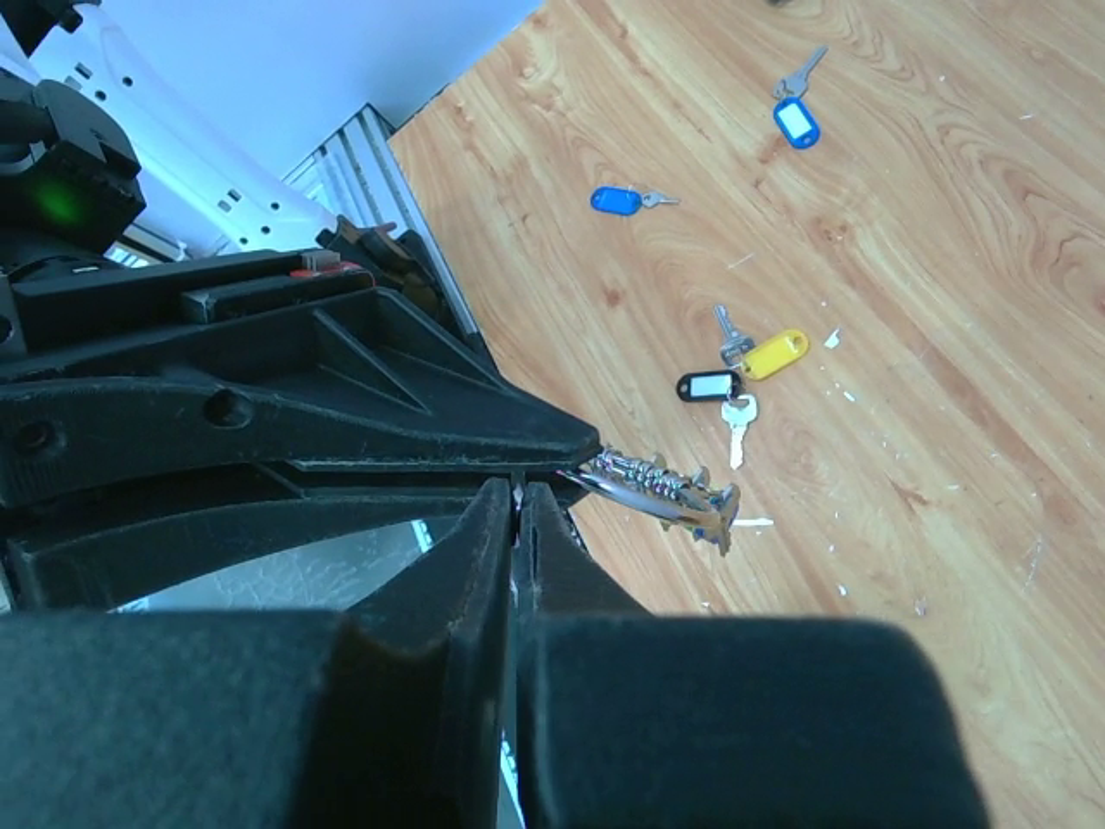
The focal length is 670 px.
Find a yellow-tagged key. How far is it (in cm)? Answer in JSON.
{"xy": [777, 353], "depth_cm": 47.1}
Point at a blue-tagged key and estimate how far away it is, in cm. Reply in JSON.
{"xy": [796, 121], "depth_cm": 51.4}
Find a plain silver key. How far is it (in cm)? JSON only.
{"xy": [791, 87], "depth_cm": 52.8}
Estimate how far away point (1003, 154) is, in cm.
44.3
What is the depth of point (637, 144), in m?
0.583
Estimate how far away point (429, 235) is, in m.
0.670
